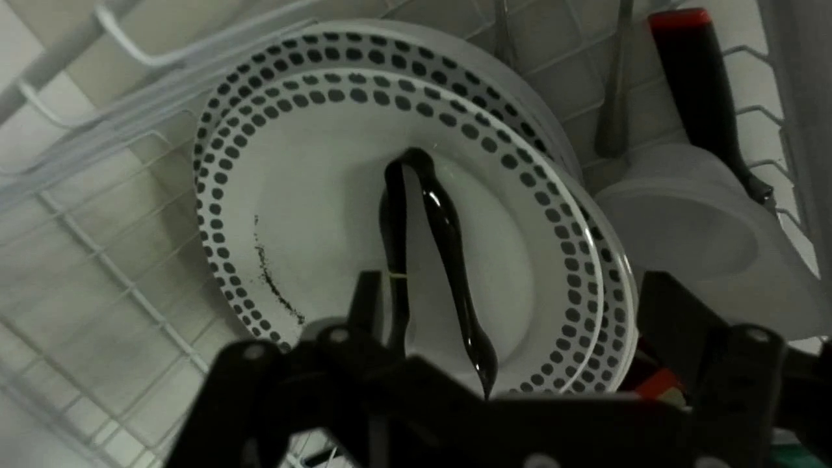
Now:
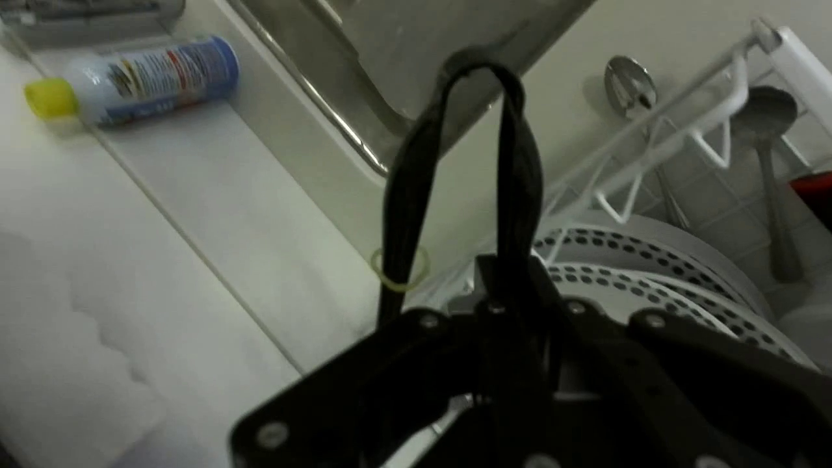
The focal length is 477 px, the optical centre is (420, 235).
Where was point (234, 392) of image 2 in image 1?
out of view
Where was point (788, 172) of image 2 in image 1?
[648, 6]
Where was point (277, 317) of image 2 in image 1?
out of view
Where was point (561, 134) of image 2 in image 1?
out of view
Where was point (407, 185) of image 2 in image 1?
moved
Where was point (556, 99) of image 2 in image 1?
out of view
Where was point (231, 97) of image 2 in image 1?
out of view
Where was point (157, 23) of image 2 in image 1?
out of view
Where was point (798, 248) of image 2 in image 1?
[629, 116]
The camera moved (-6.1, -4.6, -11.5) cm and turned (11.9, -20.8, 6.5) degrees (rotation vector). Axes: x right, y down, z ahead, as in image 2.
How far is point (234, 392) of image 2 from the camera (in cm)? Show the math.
Match in image 1: out of view, so can't triangulate
Depth: about 40.4 cm
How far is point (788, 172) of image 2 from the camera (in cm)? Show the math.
Match in image 1: (648, 6)
Lens distortion: small
With the camera's turn undone = (648, 6) rotated by (-11.9, 20.8, -6.5) degrees = (850, 37)
Disparity in y = 37 - 172 = -135 px
Pixels from centre = 37 - 235 = -198 px
Depth = (focal length * move down - pixels from centre * move ahead) / disparity = (477 * (-4.6) - (-198) * (-11.5)) / (-135) = (-2194.2 - 2277) / (-135) = -4471.2 / (-135) = 33.1 cm
